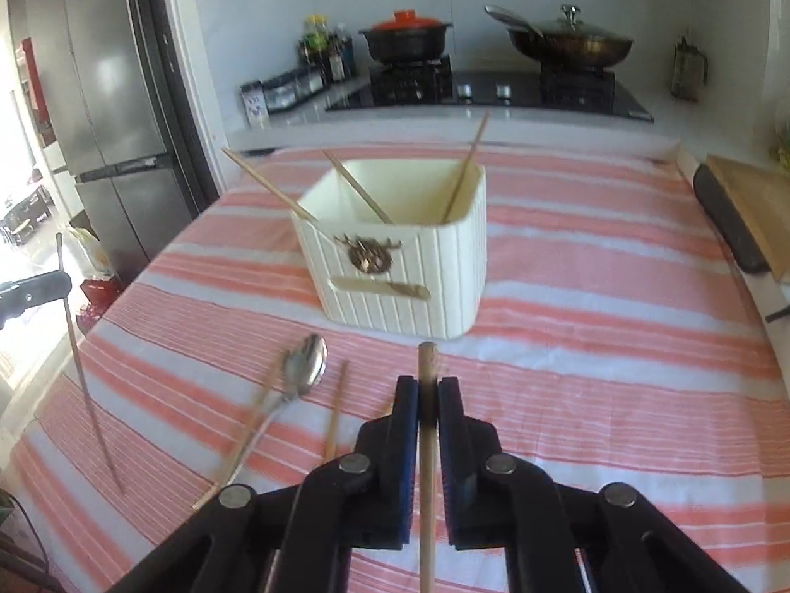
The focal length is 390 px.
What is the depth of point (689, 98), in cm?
85.3
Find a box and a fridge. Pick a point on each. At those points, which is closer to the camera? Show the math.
Box: at (408, 276), depth: about 32.1 cm
Fridge: at (124, 148), depth: about 88.3 cm
Comparison: 32.1 < 88.3
Answer: box
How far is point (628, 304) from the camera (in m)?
0.367
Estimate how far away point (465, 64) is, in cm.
112.0
